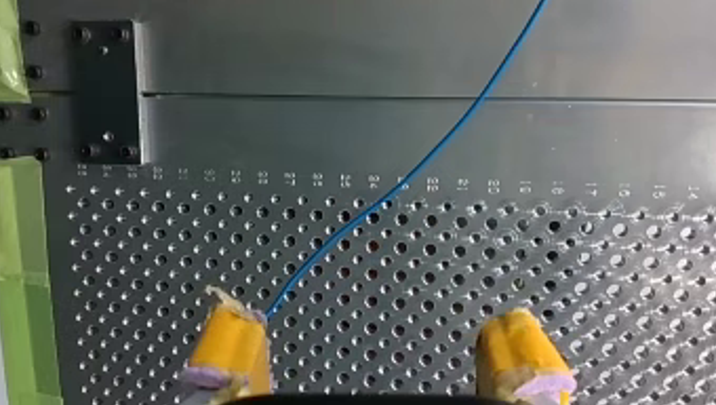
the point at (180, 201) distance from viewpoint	46 cm
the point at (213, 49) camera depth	44 cm
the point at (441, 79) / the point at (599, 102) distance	10 cm
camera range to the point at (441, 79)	41 cm
